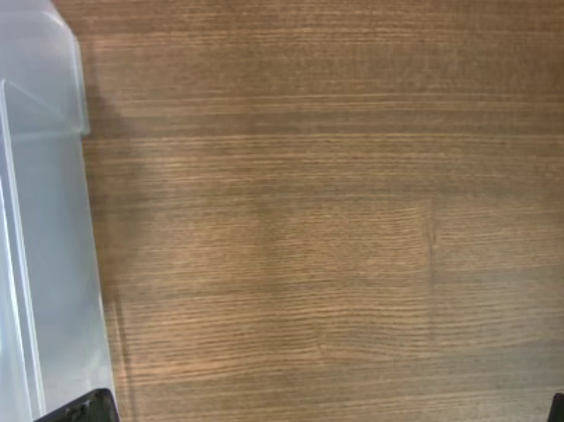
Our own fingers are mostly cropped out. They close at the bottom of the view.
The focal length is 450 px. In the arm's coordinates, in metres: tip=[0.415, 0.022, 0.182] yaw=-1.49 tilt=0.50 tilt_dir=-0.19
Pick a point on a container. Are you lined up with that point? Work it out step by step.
Container: at (7, 49)
Going straight down, the gripper lands at: (301, 318)
Offset right in the image ≈ -0.114 m
Offset up in the image ≈ 0.111 m
Image right, in the arm's axes = (cos(yaw), sin(yaw)) = (cos(-1.49), sin(-1.49)) = (0.081, -0.997)
Image up, in the arm's axes = (-sin(yaw), cos(yaw)) = (0.997, 0.081)
Move = offset right * image right + offset up * image up = -0.114 * (0.081, -0.997) + 0.111 * (0.997, 0.081) = (0.101, 0.123) m
New position = tip + move = (0.415, 0.022) + (0.101, 0.123) = (0.516, 0.145) m
Distance to move = sqrt(0.101^2 + 0.123^2) = 0.159 m
Lined up (within 0.02 m)? 0.159 >= 0.02, so no
